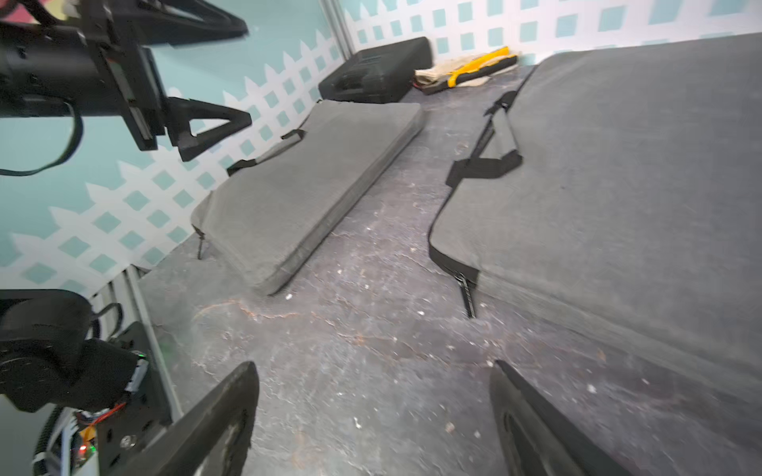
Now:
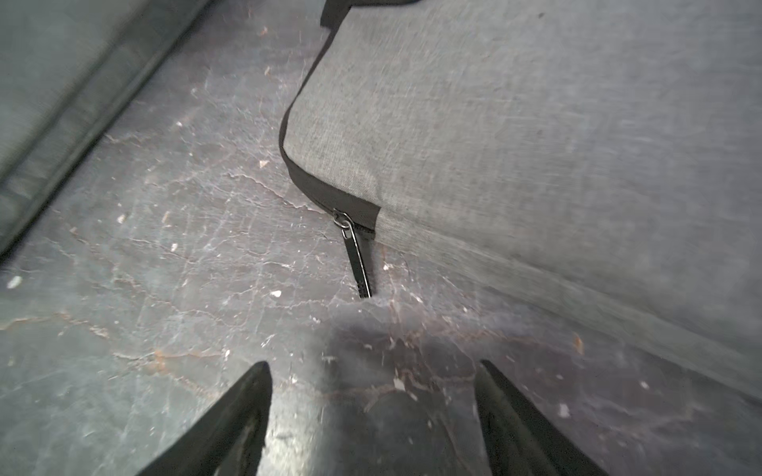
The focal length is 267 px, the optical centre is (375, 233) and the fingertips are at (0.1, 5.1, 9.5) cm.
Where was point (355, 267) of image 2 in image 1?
[465, 301]
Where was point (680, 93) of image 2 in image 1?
[638, 224]
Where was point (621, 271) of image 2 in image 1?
[606, 303]
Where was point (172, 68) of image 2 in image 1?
[364, 201]
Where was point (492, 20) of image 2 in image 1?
[537, 189]
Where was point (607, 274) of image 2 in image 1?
[599, 305]
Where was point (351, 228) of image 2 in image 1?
[464, 281]
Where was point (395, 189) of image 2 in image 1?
[488, 262]
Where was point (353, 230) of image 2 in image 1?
[465, 282]
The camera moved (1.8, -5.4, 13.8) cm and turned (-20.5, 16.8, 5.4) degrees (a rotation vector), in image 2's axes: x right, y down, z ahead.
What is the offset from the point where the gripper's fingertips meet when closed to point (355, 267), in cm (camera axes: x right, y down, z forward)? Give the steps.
Same point in image 1: (465, 301)
Lens distortion: small, but non-square pixels can throw off triangulation
Depth ≈ 13.2 cm
Right of the camera = (x - centre x) · depth / focal length = (355 - 375) · 13.2 / 267 = -1.0 cm
Down from the camera = (y - centre y) · depth / focal length = (267 - 233) · 13.2 / 267 = 1.7 cm
From the fingertips = (right, down, depth) - fingertips = (-1.0, 1.7, 13.2) - (0.1, 5.1, 9.5) = (-1.1, -3.4, 3.7) cm
Is that point where the fingertips would close? no
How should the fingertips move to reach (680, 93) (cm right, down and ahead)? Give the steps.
Same point in image 1: (638, 224)
Lens distortion: small
Corrected for the turn = (638, 224) rotated by (20.5, -16.8, -5.4) degrees = (524, 116)
Disparity in x = 524 - 680 = -156 px
Pixels from centre = 524 - 375 = 149 px
Depth = (focal length · move right - pixels from centre · move ahead) / disparity = (267 · 1.8 - 149 · 13.8) / (-156) = (480.6 - 2056.2) / (-156) = -1575.6 / (-156) = 10.1 cm
Right of the camera ≈ 11.6 cm
Down from the camera ≈ -4.9 cm
From the fingertips = (right, down, depth) - fingertips = (11.6, -4.9, 10.1) - (0.1, 5.1, 9.5) = (11.5, -10.0, 0.6) cm
Is that point where the fingertips would close? no
